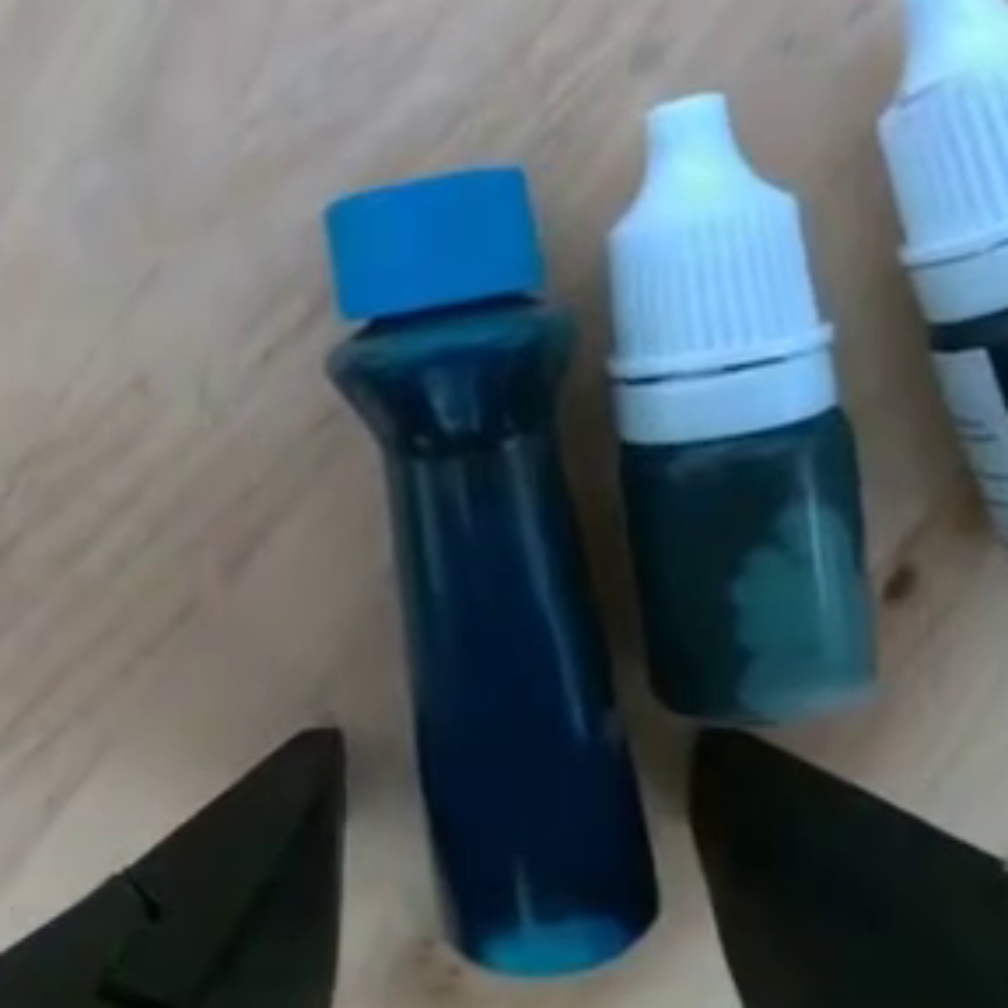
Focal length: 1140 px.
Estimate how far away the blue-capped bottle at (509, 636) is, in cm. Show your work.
Real span ≈ 6.4 cm
Endpoints: (411, 179), (582, 972)
Span in the image = √((582 - 411)² + (972 - 179)²) = 811 px
Distance = focal length × real span / span in the image = 1140 × 6.4 / 811 = 9.0 cm
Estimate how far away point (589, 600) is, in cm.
9.1
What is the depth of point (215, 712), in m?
0.111
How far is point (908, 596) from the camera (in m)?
0.102
